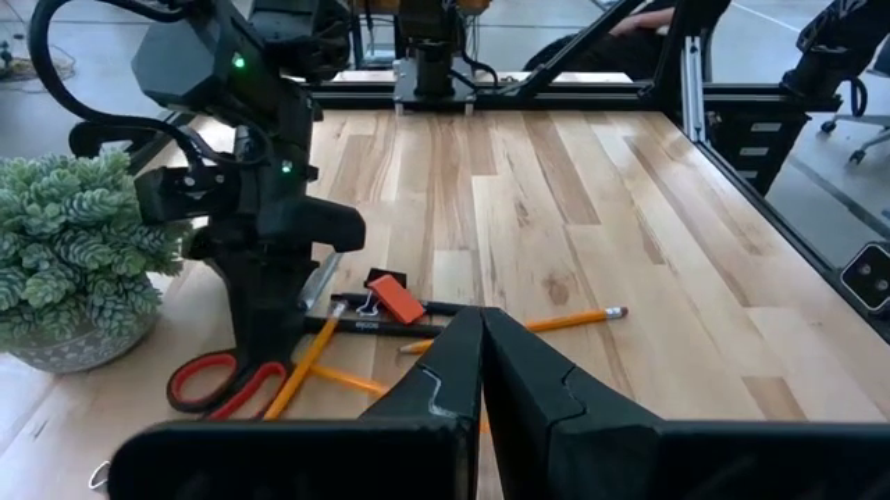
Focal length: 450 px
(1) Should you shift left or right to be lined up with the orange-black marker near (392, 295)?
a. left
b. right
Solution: a
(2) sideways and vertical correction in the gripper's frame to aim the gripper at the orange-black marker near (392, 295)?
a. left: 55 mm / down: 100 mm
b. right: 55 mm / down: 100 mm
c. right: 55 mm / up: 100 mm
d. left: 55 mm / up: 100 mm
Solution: a
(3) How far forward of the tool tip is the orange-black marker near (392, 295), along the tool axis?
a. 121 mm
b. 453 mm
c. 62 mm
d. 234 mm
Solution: d
